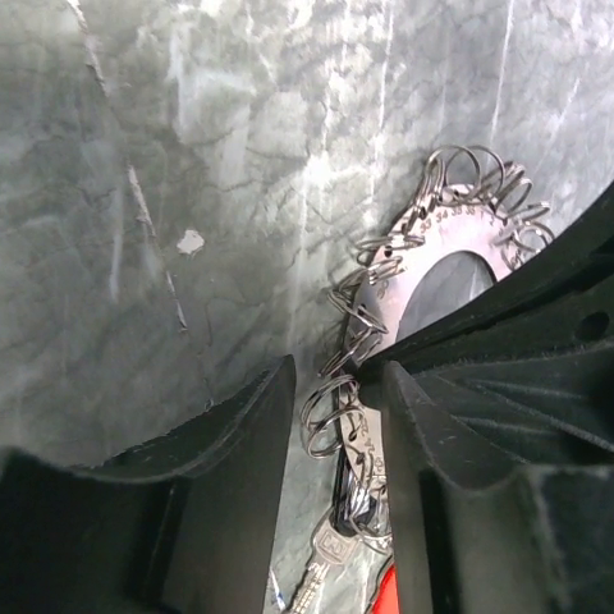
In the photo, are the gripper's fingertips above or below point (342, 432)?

Above.

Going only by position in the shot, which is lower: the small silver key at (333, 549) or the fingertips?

The small silver key at (333, 549).

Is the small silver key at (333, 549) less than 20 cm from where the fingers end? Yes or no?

Yes.

